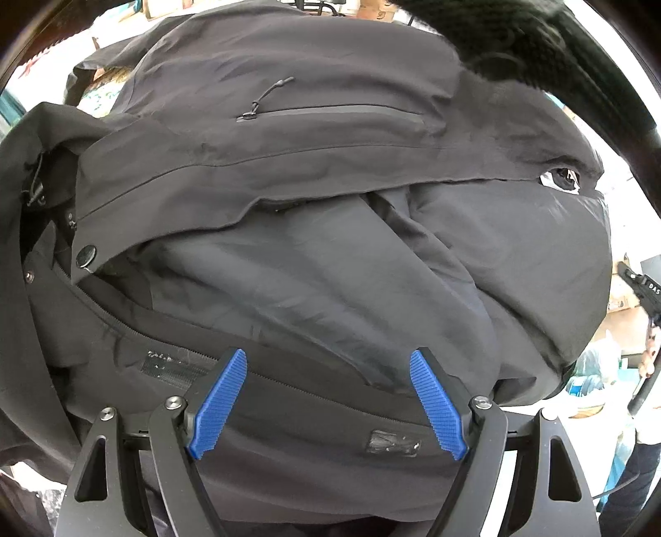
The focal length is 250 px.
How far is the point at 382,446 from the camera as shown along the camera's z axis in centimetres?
10.0

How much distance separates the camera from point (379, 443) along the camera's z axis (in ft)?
0.328

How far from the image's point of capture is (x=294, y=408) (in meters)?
0.103

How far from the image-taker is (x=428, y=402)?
8.2cm

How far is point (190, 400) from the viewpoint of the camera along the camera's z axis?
67 millimetres
